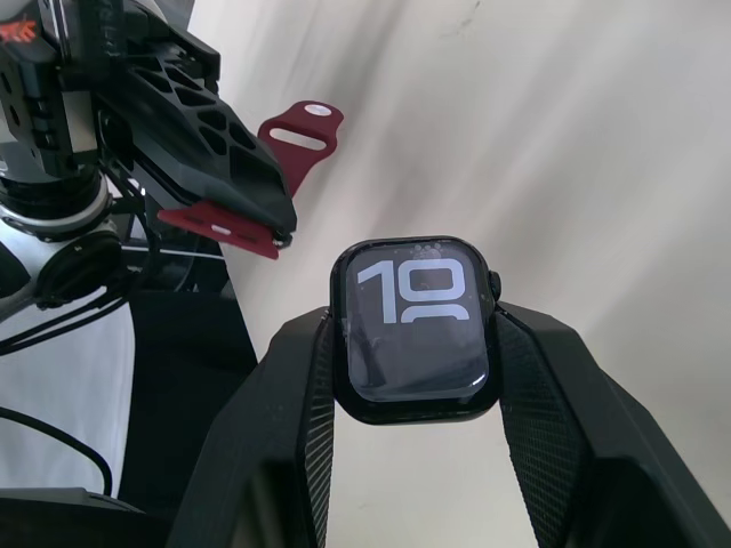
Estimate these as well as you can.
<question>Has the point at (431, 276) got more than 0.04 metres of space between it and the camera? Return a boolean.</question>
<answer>True</answer>
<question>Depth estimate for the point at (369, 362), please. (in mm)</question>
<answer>90 millimetres.</answer>
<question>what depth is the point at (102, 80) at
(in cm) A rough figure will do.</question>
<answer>12 centimetres.</answer>
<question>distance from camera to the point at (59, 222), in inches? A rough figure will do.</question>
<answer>10 inches.</answer>
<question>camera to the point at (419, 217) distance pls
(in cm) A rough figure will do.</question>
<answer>19 centimetres.</answer>
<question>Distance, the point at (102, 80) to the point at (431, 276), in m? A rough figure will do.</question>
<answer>0.10 metres.</answer>
